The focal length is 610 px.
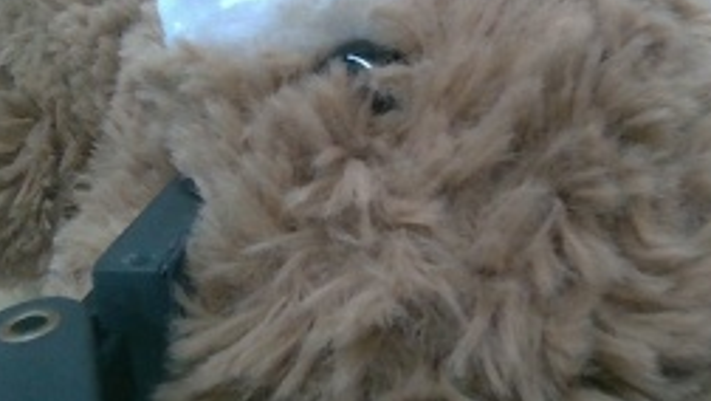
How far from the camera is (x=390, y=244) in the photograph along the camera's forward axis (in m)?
0.066

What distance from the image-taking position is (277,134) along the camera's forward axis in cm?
7.0

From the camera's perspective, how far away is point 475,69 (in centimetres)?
6.9

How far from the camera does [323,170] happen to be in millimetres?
69

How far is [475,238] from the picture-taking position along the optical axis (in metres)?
0.066

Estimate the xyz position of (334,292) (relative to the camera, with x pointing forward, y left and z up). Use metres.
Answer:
(0.066, 0.002, -0.010)

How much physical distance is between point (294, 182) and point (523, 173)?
0.084 feet

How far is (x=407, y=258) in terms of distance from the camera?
0.213 ft

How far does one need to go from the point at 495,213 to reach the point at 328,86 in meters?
0.024

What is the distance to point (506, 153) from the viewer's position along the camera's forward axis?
0.067 metres

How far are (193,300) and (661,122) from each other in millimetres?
56

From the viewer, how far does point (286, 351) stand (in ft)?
0.214

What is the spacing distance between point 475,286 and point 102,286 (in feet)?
0.133

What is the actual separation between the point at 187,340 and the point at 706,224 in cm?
5.9

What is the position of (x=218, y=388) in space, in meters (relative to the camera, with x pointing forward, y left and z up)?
(0.066, 0.014, -0.019)

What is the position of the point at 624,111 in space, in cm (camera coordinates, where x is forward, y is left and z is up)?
(6.7, -3.1, 1.0)

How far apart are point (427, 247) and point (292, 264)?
1.5 centimetres

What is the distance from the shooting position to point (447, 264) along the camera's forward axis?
0.065 m
